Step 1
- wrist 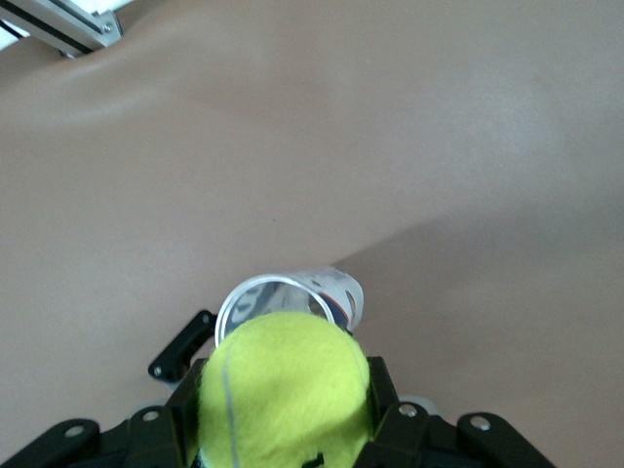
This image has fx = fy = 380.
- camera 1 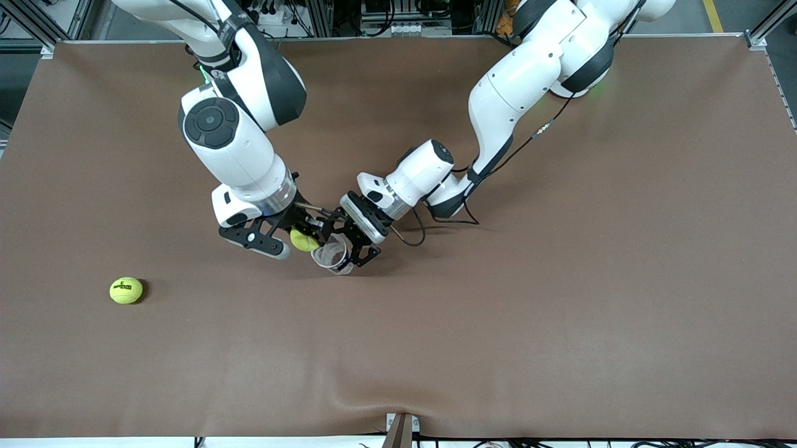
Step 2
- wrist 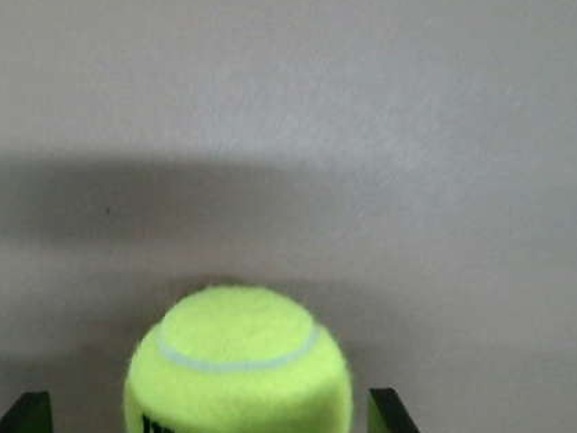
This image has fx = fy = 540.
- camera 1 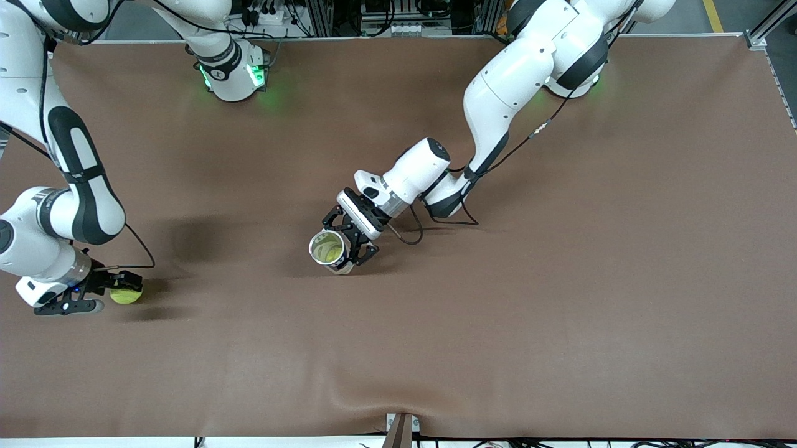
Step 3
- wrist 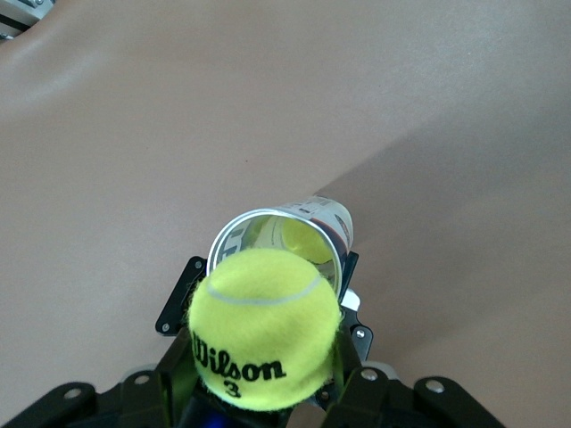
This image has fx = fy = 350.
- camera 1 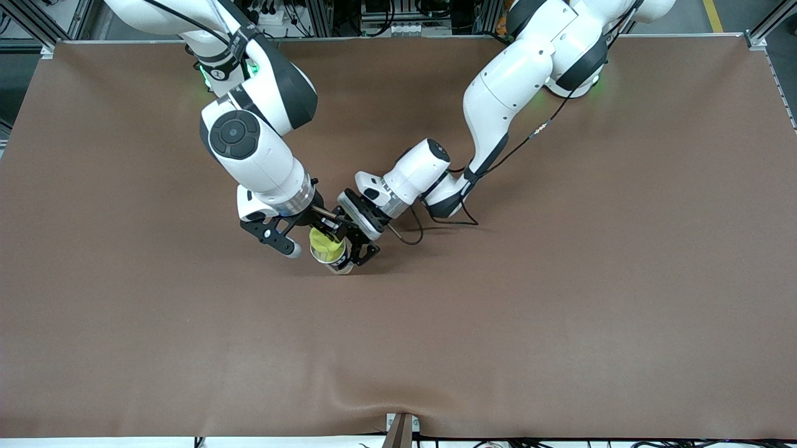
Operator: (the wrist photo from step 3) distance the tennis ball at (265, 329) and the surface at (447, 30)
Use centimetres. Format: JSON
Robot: {"result_cm": 35}
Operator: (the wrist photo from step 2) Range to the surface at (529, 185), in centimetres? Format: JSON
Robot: {"result_cm": 20}
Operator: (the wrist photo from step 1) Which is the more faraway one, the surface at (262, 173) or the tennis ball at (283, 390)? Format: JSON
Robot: {"result": "surface at (262, 173)"}
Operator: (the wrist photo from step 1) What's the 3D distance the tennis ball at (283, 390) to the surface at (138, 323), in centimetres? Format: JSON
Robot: {"result_cm": 41}
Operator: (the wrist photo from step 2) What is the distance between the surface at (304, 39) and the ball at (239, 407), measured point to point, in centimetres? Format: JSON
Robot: {"result_cm": 12}
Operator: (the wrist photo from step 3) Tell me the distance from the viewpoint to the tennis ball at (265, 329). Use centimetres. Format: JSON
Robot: {"result_cm": 12}
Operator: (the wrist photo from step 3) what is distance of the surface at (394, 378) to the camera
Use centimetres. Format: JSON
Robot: {"result_cm": 12}
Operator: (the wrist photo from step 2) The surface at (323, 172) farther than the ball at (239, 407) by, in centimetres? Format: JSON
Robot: {"result_cm": 6}
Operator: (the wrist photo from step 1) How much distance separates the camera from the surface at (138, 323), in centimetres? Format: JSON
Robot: {"result_cm": 46}
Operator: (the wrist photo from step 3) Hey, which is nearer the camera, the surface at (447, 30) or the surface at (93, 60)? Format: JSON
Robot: {"result": "surface at (447, 30)"}
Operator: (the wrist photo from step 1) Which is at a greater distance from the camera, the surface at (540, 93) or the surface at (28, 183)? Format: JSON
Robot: {"result": "surface at (28, 183)"}
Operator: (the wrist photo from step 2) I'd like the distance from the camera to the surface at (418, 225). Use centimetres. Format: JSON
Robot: {"result_cm": 20}
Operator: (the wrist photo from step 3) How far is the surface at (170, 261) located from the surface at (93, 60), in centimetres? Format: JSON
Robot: {"result_cm": 25}
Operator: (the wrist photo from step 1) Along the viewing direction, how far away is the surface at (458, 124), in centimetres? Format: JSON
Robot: {"result_cm": 40}
